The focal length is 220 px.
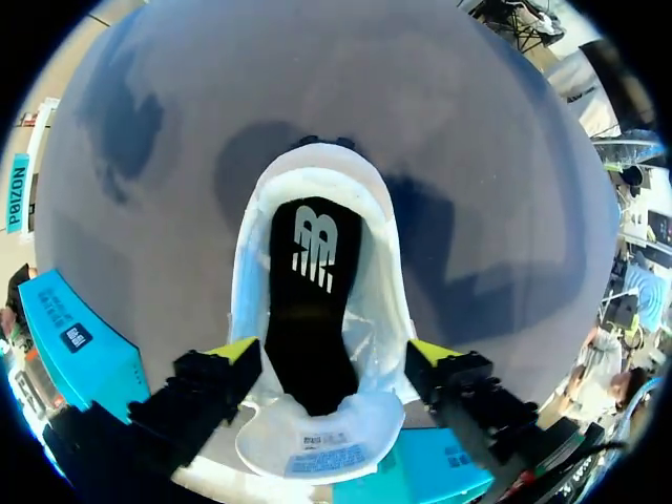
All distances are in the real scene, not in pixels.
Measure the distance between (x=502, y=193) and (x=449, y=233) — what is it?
87 millimetres

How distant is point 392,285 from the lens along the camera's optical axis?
0.373 feet

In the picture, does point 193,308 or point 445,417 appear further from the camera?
point 193,308

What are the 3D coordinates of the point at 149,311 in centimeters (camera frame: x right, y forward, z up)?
(-23.0, 20.0, -6.8)

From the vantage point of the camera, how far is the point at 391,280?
113 mm

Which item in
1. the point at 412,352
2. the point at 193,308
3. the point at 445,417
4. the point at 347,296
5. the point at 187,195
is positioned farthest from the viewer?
the point at 193,308

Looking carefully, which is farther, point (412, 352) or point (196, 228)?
point (196, 228)

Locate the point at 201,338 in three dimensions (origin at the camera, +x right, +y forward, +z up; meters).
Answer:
(-0.152, 0.208, -0.093)

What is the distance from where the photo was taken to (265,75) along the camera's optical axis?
152mm

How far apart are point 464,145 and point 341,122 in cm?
12.4

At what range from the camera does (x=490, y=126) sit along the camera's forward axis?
16.8cm

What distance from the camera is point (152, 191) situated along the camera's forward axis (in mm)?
171

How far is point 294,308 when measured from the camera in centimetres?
15.3

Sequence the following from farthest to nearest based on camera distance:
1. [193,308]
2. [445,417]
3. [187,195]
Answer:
1. [193,308]
2. [187,195]
3. [445,417]

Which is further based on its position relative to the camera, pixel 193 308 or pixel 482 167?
pixel 193 308

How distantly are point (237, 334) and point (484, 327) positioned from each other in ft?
0.88

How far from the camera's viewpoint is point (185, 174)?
17.0 cm

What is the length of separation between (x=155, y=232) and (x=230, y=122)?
0.453 ft

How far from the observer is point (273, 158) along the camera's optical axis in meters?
0.17

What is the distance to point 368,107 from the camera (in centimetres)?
16.5

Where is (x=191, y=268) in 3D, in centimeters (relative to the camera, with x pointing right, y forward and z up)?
(-14.4, 19.0, -1.1)

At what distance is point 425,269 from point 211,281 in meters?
0.21

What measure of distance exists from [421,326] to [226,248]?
209 millimetres
